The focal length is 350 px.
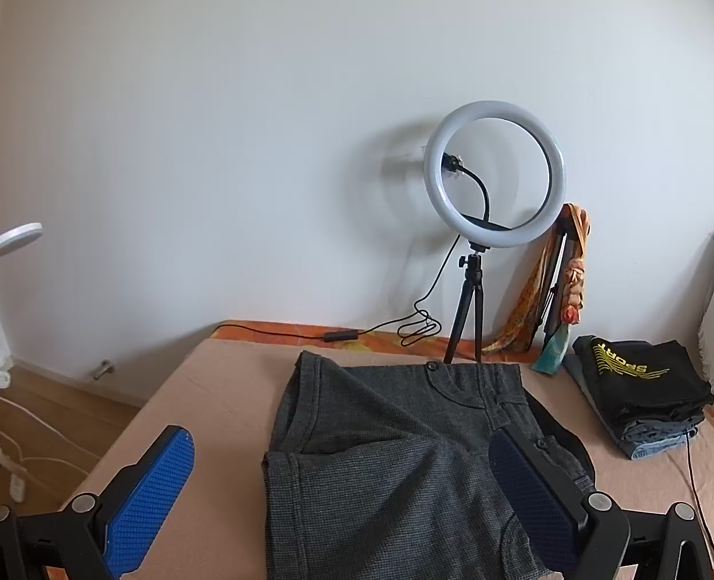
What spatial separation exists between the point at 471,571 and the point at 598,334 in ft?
2.17

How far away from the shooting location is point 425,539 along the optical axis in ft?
0.88

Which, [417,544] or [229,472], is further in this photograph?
[229,472]

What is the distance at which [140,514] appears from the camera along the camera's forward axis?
62 mm

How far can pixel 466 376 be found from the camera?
0.54m

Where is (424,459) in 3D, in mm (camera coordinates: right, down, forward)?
(76, 183, 348)

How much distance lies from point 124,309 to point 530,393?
94.3 centimetres

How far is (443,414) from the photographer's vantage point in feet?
1.48

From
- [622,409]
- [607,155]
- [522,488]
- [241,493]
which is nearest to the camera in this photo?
[522,488]

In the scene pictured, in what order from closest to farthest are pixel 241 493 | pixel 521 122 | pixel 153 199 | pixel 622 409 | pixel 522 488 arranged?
1. pixel 522 488
2. pixel 241 493
3. pixel 622 409
4. pixel 521 122
5. pixel 153 199

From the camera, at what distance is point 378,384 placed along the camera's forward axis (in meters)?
0.52

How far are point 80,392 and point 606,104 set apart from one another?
166.6 centimetres

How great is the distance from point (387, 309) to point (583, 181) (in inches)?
19.62

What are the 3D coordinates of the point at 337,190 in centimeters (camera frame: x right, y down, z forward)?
(-3.6, -18.8, 64.6)

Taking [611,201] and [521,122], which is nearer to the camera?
[521,122]

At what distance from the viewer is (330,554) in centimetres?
25.5

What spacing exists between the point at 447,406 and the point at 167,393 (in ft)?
1.38

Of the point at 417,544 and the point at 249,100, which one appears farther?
the point at 249,100

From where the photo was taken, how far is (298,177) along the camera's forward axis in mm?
642

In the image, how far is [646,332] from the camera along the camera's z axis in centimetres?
66.0

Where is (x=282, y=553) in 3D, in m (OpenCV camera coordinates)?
(-0.066, 0.236, 0.246)

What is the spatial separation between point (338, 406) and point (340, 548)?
0.687 ft

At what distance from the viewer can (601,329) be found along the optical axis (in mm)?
673
